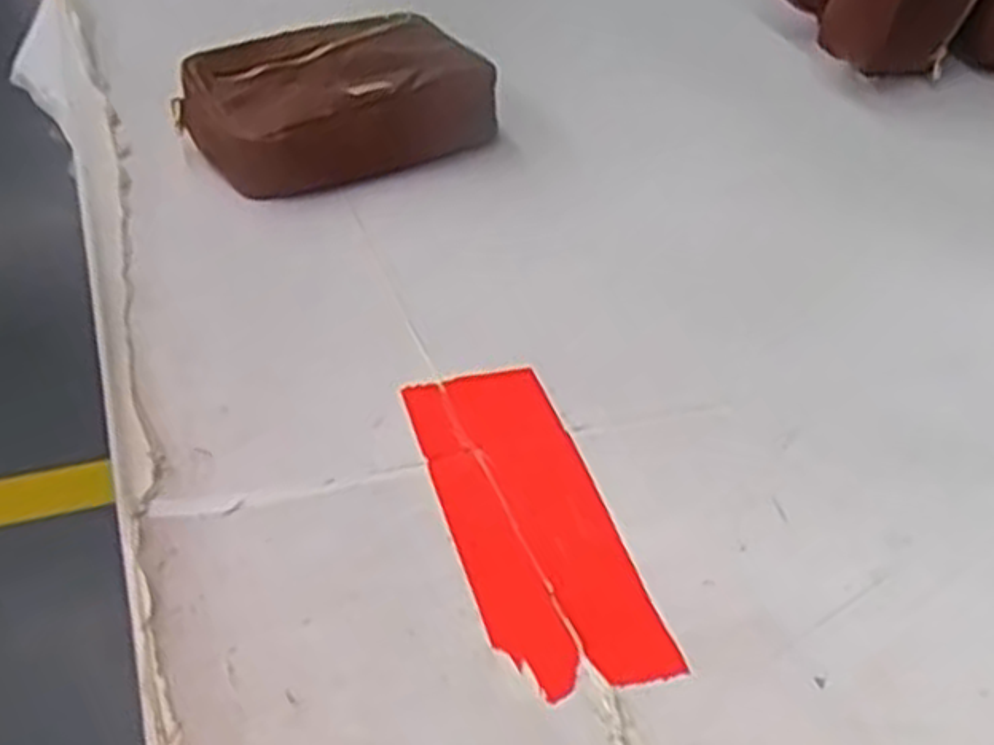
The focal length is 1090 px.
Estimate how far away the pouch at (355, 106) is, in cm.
72.6
